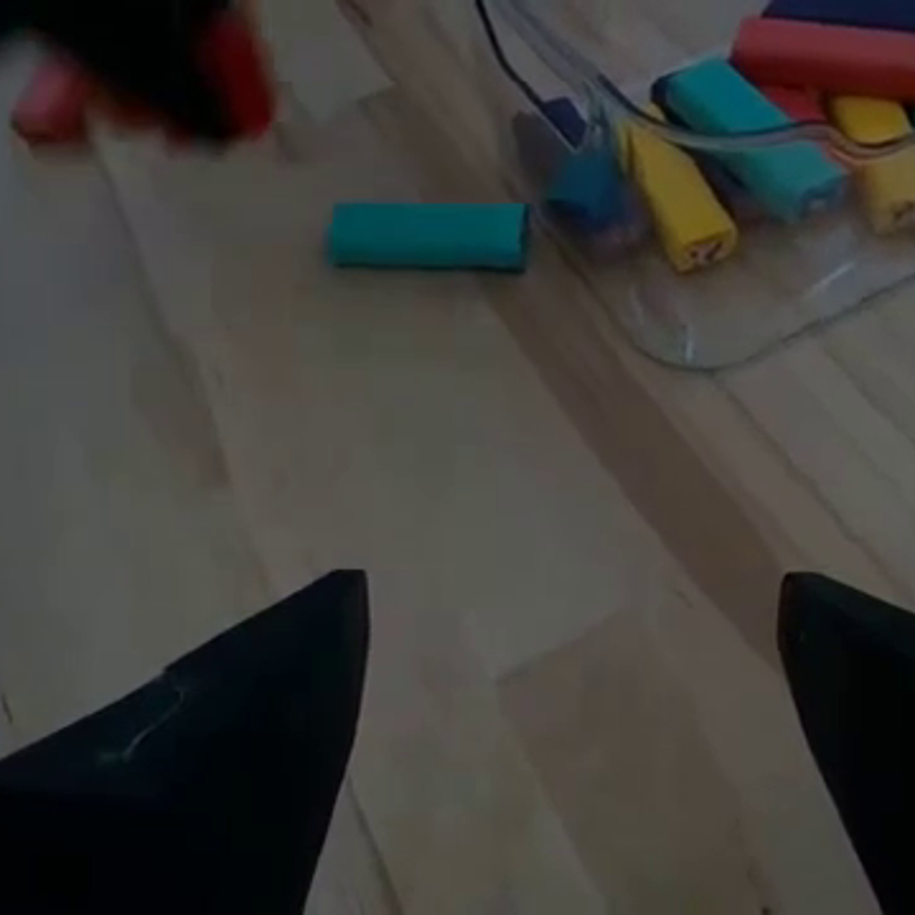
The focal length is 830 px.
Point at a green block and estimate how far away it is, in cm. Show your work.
Pixel: (413, 237)
Opposite edges: (329, 237), (527, 237)
Apparent size = 527 - 329 = 198 px
Physical size ~ 7.6 cm
Depth = focal length * physical size / apparent size = 830 * 7.6 / 198 = 31.9 cm
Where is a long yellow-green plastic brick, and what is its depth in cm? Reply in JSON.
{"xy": [695, 230], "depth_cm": 29.2}
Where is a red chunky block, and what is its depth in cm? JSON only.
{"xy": [837, 59], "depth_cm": 30.9}
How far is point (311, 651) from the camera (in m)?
0.082
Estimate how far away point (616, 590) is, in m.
0.247
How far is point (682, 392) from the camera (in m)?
0.280
